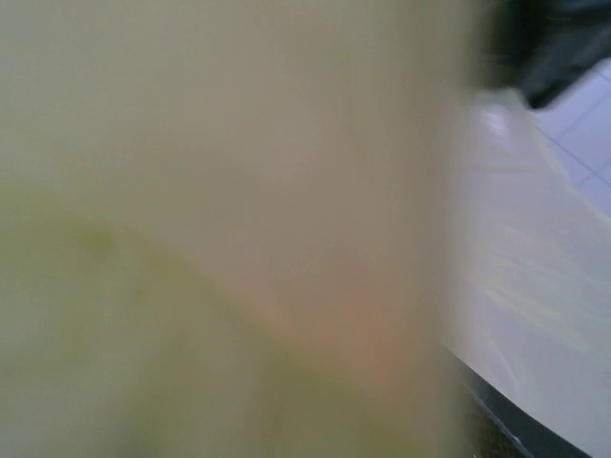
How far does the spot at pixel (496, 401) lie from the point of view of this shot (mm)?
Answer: Estimated at 62 millimeters.
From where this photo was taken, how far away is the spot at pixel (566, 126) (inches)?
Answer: The spot at pixel (566, 126) sits about 19 inches away.
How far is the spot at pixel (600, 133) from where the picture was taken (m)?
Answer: It's roughly 0.47 meters from the lens.
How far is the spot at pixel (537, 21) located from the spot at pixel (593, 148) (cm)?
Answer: The distance is about 48 centimeters.
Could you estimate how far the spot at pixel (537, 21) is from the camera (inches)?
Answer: About 4 inches.
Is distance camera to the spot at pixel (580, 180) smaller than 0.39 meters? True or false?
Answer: false
